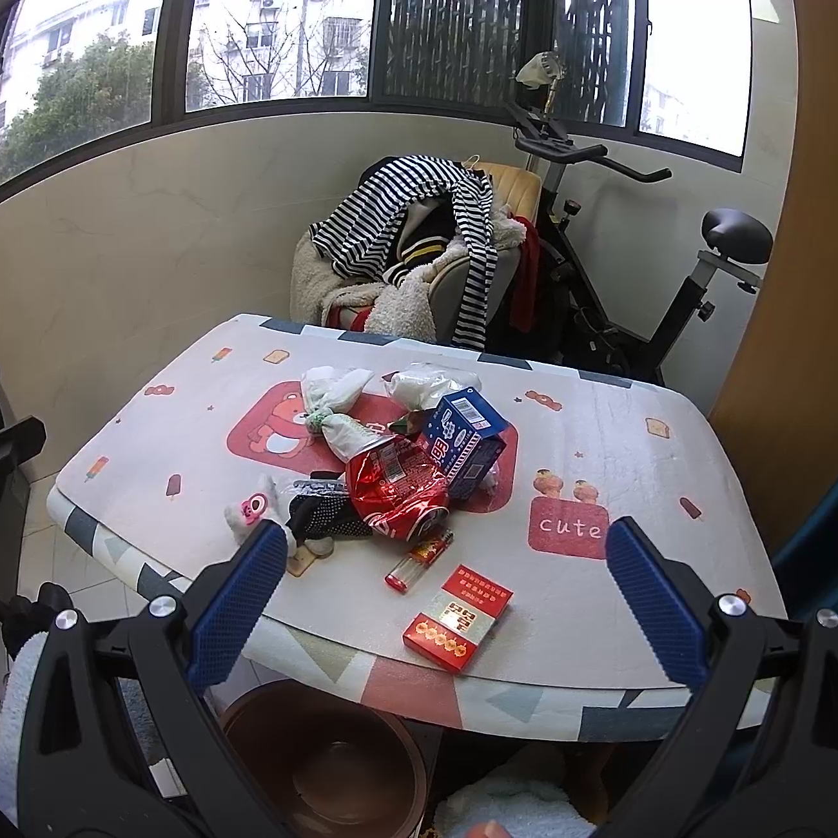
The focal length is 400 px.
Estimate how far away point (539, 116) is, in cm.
103.3
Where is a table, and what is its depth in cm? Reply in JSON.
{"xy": [609, 451], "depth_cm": 51.6}
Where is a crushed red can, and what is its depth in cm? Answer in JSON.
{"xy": [398, 493], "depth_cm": 38.6}
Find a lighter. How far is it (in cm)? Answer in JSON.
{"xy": [419, 561], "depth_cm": 36.1}
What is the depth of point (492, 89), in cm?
130.1
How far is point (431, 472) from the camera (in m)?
0.411
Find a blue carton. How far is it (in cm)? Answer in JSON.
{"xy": [466, 444], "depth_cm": 40.0}
